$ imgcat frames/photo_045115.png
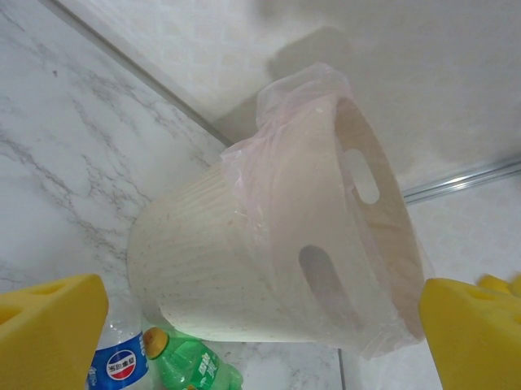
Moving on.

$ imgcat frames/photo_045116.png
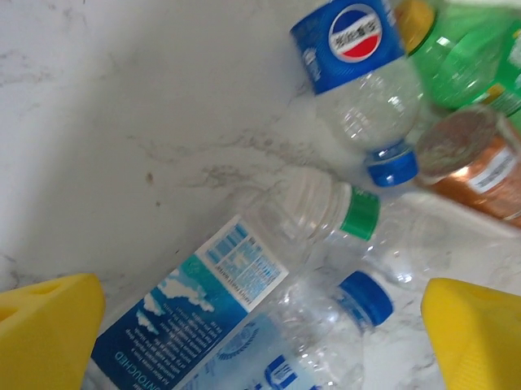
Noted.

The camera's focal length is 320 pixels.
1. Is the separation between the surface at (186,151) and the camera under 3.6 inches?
No
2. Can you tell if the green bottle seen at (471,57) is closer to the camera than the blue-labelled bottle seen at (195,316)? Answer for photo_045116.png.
No
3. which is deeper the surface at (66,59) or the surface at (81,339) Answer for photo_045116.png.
The surface at (66,59)
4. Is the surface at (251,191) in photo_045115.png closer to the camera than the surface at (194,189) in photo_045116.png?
No
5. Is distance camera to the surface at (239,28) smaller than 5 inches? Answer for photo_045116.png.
No
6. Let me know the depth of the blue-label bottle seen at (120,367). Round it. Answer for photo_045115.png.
12 inches
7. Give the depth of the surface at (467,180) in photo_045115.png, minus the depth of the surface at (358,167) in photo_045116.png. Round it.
23 inches
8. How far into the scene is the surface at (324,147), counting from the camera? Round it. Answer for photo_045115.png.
10 inches
